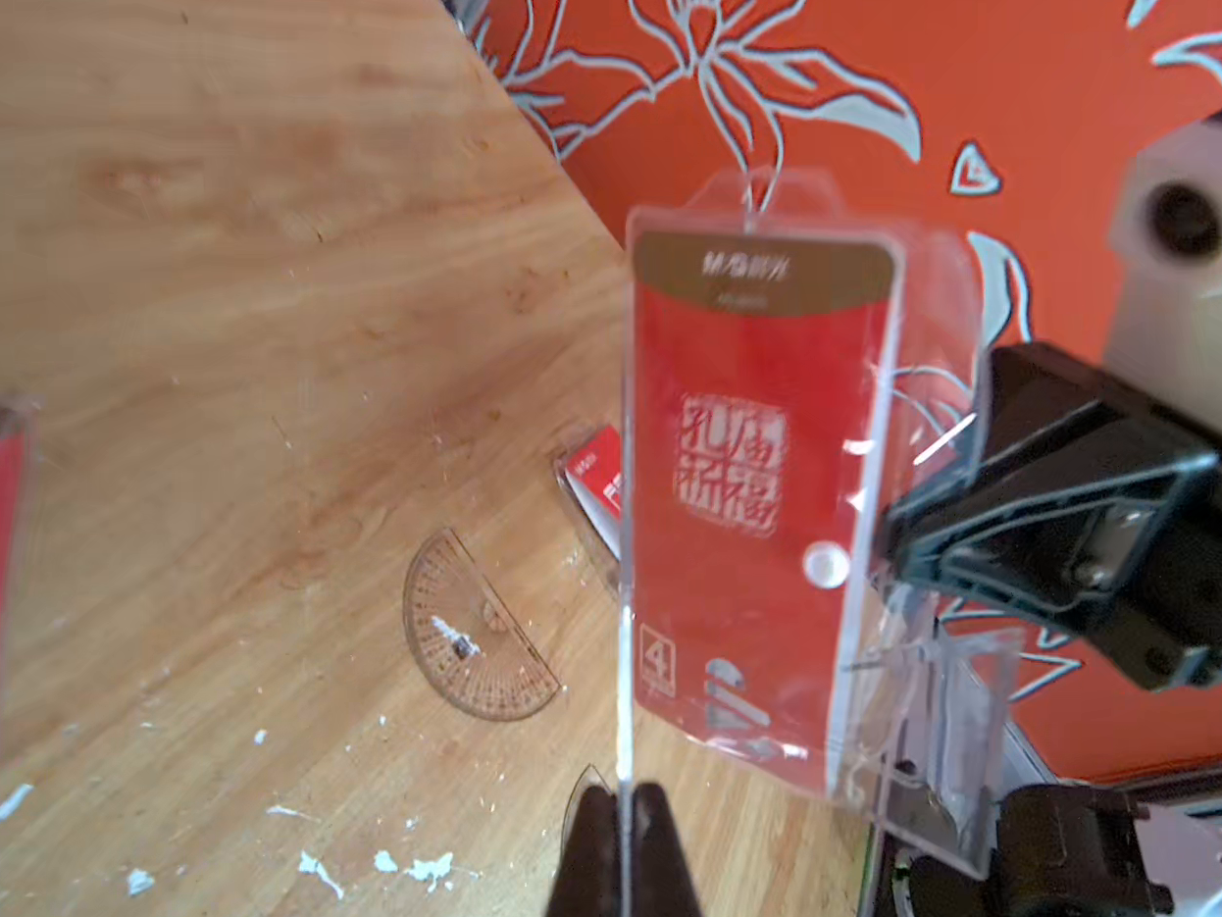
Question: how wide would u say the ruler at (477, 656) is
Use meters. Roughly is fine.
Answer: 0.05 meters

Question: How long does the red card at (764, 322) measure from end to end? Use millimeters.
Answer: 145 millimeters

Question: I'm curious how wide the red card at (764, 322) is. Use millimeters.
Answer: 75 millimeters

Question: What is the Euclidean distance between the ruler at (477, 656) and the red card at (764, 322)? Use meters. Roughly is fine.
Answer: 0.22 meters

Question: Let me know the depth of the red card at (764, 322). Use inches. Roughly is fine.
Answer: 7 inches

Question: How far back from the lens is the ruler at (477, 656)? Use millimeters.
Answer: 322 millimeters

